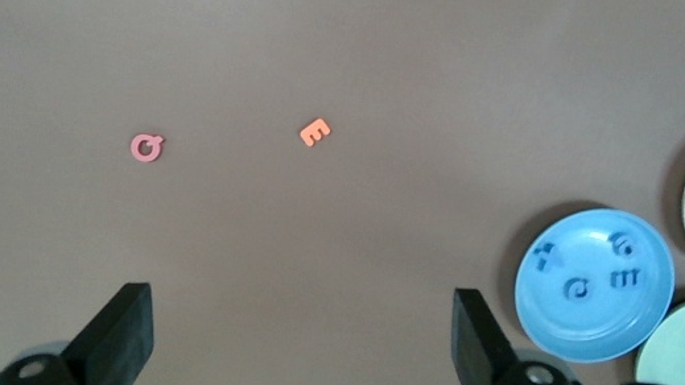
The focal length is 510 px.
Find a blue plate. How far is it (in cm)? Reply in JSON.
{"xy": [597, 274], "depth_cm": 63.7}
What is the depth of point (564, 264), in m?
0.634
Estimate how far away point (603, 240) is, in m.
0.631
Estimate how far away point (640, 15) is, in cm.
60.2
